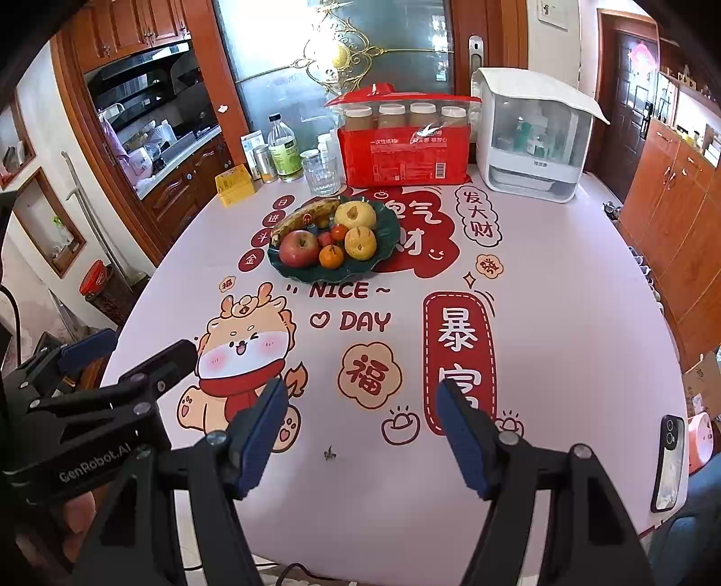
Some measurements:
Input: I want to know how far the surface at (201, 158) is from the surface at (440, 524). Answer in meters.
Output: 2.048 m
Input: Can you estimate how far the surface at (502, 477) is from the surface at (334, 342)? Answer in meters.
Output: 0.322 m
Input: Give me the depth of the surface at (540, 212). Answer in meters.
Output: 0.497 m
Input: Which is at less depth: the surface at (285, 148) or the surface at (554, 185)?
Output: the surface at (554, 185)
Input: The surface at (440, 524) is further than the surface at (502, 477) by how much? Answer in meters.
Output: 0.160 m
